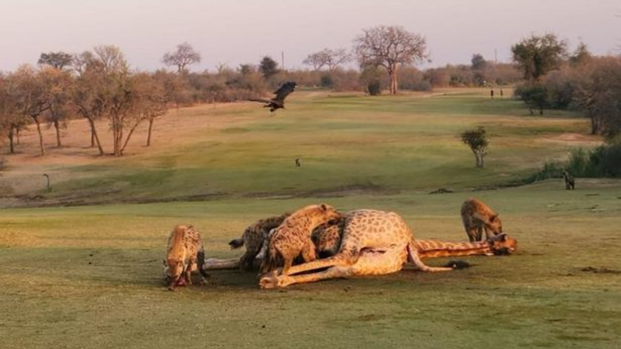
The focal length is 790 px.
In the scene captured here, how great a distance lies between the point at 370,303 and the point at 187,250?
3.12m

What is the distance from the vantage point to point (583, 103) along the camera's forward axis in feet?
212

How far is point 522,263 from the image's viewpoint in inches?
499

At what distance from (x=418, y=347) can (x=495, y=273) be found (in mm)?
4677

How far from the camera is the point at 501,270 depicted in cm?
1205

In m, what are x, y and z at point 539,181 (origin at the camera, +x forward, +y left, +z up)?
(38.88, -11.21, -0.34)

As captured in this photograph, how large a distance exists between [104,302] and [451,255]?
5936mm

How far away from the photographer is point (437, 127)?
73000mm

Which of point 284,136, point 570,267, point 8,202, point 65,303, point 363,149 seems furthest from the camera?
point 284,136

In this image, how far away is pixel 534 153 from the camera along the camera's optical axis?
5544 centimetres

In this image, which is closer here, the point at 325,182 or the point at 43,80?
the point at 325,182

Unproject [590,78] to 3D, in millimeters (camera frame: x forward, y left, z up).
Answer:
(66062, -23340, 7982)

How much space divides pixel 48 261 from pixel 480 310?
865cm

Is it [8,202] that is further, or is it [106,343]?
[8,202]

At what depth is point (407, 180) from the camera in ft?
154

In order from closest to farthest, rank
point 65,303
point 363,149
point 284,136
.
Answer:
point 65,303 < point 363,149 < point 284,136

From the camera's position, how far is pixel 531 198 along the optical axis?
29.1m

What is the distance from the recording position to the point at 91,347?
783cm

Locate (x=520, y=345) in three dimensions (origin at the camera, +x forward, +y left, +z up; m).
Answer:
(7.48, -1.98, -1.62)

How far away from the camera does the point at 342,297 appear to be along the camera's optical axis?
10234 millimetres

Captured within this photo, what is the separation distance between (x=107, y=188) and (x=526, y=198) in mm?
29731

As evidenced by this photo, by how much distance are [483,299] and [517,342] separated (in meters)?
2.17

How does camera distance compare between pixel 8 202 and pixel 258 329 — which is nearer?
pixel 258 329
